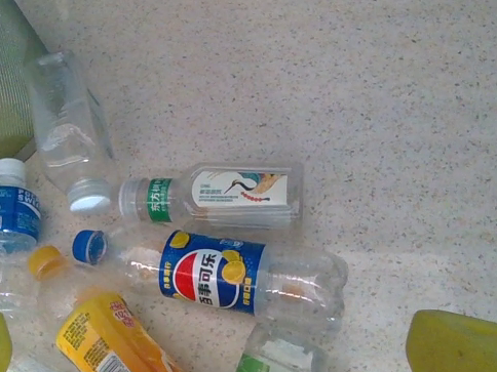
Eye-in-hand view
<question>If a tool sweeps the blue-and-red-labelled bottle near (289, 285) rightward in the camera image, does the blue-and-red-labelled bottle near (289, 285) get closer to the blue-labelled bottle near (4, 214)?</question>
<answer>no</answer>
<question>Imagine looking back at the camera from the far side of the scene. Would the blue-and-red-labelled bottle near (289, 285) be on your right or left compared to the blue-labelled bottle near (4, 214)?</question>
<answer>left</answer>
